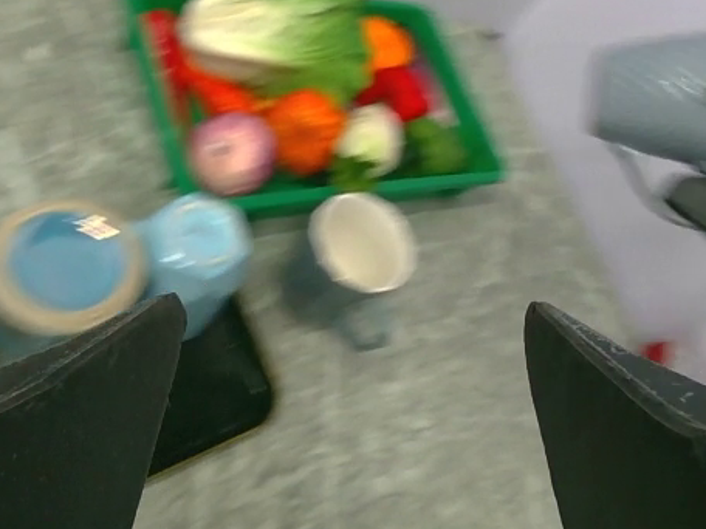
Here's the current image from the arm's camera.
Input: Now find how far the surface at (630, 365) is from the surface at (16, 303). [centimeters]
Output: 32.5 centimeters.
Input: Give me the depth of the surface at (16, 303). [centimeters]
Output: 33.1 centimeters.
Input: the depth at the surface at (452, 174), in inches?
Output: 25.1 inches.
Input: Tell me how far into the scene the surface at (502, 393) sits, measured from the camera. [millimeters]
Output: 621 millimeters.
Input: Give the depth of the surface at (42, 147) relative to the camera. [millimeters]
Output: 496 millimeters.
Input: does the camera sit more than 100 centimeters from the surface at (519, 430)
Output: No.
